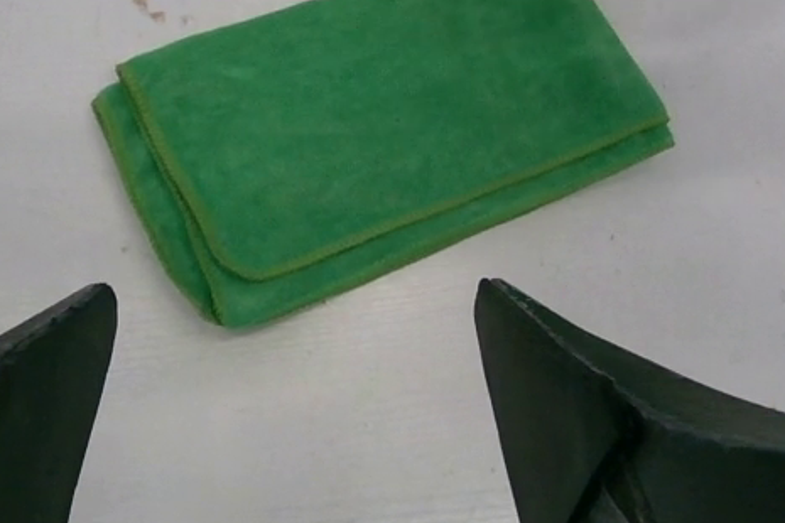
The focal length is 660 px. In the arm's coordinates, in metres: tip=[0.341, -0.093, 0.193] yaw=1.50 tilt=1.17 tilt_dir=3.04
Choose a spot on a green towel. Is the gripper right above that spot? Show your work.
Green towel: pixel (306, 147)
Spot straight below the gripper: (277, 351)
Offset right in the picture ≈ 0.012 m
Offset up in the picture ≈ 0.101 m
Picture right, in the arm's axes = (cos(yaw), sin(yaw)) = (cos(1.50), sin(1.50)) = (0.071, 0.997)
Picture up, in the arm's axes = (-sin(yaw), cos(yaw)) = (-0.997, 0.071)
Move = offset right × picture right + offset up × picture up = 0.012 × (0.071, 0.997) + 0.101 × (-0.997, 0.071) = (-0.100, 0.019) m
New position = tip + move = (0.341, -0.093) + (-0.100, 0.019) = (0.241, -0.074) m
Length of the move = √((-0.100)² + 0.019²) = 0.102 m
Lined up (within 0.02 m)? 0.102 ≥ 0.02, so no
